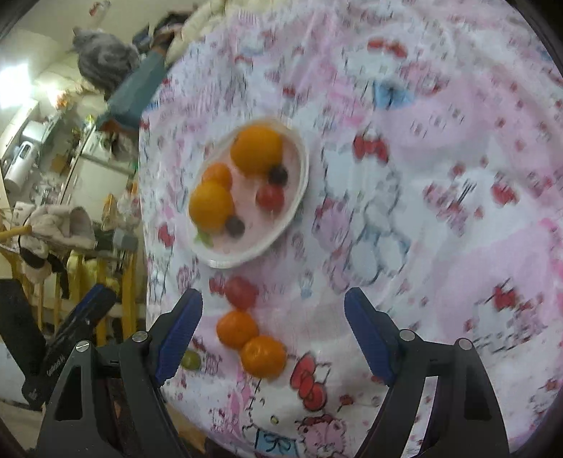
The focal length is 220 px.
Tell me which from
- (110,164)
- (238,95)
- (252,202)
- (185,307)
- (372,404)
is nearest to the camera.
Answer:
(185,307)

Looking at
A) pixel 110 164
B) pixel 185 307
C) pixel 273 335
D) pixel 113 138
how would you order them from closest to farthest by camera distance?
pixel 185 307
pixel 273 335
pixel 113 138
pixel 110 164

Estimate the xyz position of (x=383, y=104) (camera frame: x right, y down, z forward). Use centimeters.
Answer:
(10.2, -12.4, 17.9)

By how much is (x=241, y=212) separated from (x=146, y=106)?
492mm

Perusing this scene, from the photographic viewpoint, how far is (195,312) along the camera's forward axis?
0.100 meters

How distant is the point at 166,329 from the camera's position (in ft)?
0.246

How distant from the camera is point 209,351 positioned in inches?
9.28

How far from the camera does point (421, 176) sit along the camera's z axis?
16.0cm

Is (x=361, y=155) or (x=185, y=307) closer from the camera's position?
(x=185, y=307)

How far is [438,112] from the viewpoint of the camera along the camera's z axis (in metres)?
0.150

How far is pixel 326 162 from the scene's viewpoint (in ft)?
0.685

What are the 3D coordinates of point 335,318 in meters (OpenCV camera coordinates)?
(0.045, 0.074, 0.171)

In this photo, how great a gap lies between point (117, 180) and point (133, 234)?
99.9cm

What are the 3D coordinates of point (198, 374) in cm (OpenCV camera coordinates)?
(-10.8, 19.1, 23.1)

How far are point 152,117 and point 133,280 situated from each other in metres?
1.228

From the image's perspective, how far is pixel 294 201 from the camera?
20.9cm

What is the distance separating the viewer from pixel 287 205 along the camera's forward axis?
0.230 metres

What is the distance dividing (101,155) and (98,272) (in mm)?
1535

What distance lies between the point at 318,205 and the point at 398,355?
0.158 meters

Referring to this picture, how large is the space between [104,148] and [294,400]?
2984 millimetres

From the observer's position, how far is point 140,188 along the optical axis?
46.2 centimetres

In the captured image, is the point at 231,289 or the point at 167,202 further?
the point at 167,202

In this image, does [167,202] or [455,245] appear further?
[167,202]
